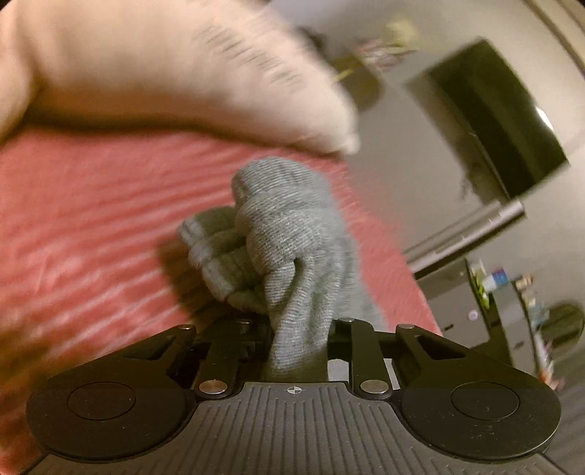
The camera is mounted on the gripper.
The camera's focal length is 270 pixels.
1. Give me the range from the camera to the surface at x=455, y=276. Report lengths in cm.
The camera is 141.5 centimeters from the surface at x=455, y=276.
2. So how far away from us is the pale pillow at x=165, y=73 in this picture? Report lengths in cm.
Maybe 15.0 centimeters.
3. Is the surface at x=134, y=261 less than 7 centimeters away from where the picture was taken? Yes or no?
no
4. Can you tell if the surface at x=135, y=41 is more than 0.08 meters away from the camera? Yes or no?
yes
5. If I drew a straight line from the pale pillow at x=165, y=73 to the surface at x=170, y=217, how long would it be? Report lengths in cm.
Straight line: 10.7 centimeters.
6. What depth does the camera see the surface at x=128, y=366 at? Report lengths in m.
Its depth is about 0.062 meters.
